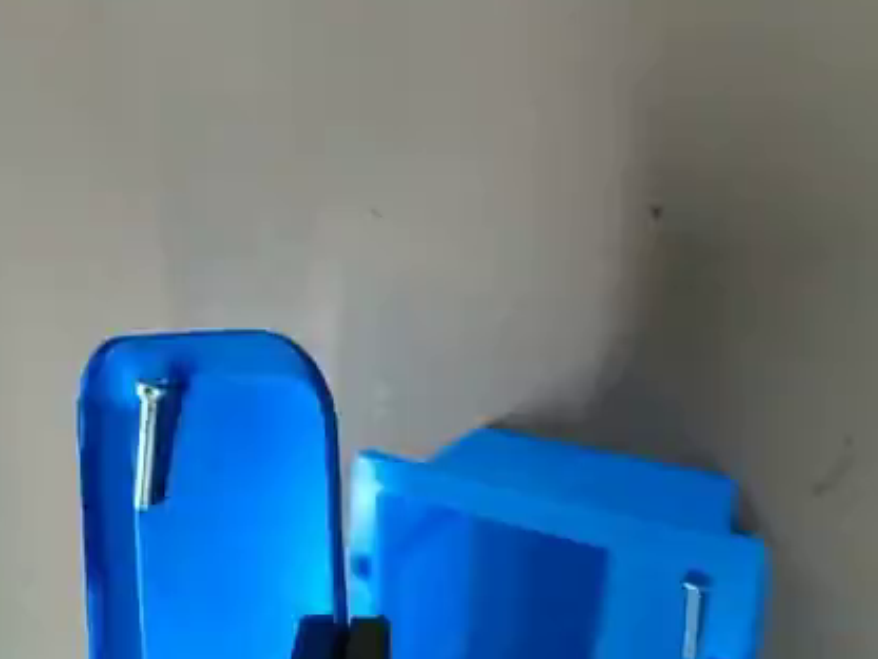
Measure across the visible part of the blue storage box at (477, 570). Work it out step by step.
Real span ≈ 16.0 cm
Endpoints: (85, 528), (762, 601)
Apparent span = √((762 - 85)² + (601 - 528)²) = 681 px
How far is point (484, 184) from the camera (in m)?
0.285
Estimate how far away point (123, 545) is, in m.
0.179
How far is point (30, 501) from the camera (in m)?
0.433
